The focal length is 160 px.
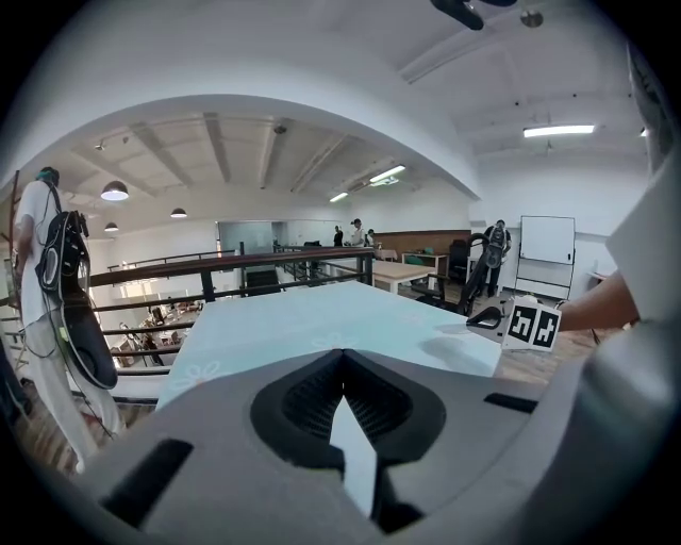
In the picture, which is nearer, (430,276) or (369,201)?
(430,276)

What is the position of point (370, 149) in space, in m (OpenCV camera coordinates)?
(0.773, -3.019, 3.437)

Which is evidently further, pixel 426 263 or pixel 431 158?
pixel 426 263

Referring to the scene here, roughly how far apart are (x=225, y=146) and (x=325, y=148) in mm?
2657

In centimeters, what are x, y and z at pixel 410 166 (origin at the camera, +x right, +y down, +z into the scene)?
(188.3, -277.6, 367.5)

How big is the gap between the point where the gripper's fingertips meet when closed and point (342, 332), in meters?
0.445

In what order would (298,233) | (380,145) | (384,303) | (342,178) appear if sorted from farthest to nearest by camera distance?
(298,233) → (342,178) → (380,145) → (384,303)

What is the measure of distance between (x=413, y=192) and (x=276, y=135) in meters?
4.133

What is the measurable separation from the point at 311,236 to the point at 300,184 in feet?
6.524

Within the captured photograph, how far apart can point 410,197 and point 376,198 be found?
153.1 cm

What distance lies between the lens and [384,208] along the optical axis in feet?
18.428

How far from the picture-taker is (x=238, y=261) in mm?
918

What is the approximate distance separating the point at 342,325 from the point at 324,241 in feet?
18.340

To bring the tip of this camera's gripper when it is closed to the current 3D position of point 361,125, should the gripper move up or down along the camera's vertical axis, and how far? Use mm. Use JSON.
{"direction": "up", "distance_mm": 1356}

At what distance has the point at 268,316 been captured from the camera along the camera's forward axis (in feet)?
2.094

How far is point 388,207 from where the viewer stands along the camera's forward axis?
542.9cm

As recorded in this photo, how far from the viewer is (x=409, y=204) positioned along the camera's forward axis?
15.573 feet

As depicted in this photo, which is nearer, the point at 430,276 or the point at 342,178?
the point at 430,276

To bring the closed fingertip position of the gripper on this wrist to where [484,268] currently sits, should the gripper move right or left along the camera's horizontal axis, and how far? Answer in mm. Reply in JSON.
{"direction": "right", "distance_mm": 1061}

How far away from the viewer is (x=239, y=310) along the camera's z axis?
2.258ft

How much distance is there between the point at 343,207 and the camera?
6.085 metres

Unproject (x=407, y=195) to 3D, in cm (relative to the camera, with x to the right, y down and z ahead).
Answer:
(218.5, -243.7, 474.5)

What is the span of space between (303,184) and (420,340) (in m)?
6.106

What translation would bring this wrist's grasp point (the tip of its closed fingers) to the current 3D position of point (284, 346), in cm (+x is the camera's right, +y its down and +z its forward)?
(-17.5, 17.8, 33.4)

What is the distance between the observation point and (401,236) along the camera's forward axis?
204.04 inches

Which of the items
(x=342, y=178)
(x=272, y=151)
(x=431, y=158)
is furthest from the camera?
(x=342, y=178)

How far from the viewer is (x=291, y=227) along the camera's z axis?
229.99 inches
